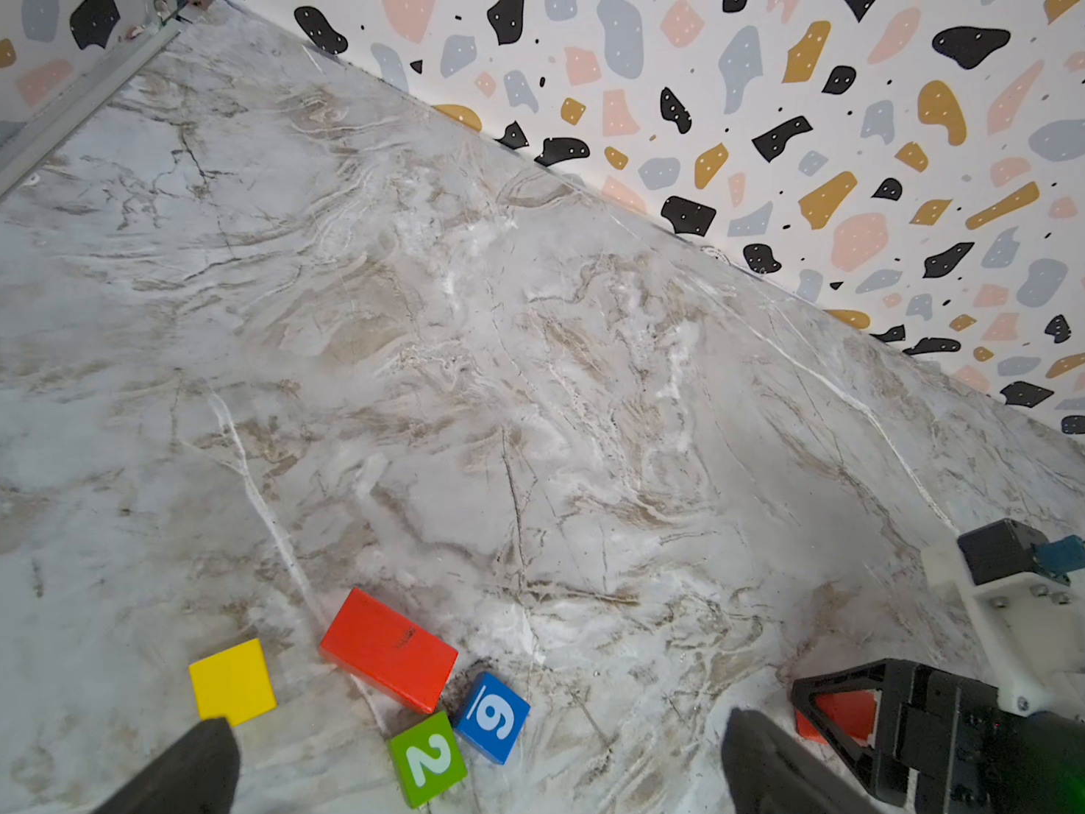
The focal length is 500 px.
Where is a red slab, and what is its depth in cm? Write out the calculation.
Pixel: (376, 642)
Endpoints: (334, 619), (445, 684)
Size in the image = √((445 - 334)² + (684 - 619)²) = 129 px
Real size ≈ 6.0 cm
Distance = focal length × real size / size in the image = 500 × 6.0 / 129 = 23.3 cm
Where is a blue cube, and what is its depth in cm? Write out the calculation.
Pixel: (488, 725)
Endpoints: (466, 705), (519, 731)
Size in the image = √((519 - 466)² + (731 - 705)²) = 59 px
Real size ≈ 3.0 cm
Distance = focal length × real size / size in the image = 500 × 3.0 / 59 = 25.4 cm
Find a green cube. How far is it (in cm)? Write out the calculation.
Pixel: (425, 752)
Endpoints: (396, 771), (458, 749)
Size in the image = √((458 - 396)² + (771 - 749)²) = 66 px
Real size ≈ 3.0 cm
Distance = focal length × real size / size in the image = 500 × 3.0 / 66 = 22.7 cm
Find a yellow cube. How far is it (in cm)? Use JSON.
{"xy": [234, 691], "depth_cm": 22.2}
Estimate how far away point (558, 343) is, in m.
0.40
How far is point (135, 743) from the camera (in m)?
0.21
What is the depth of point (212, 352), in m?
0.30
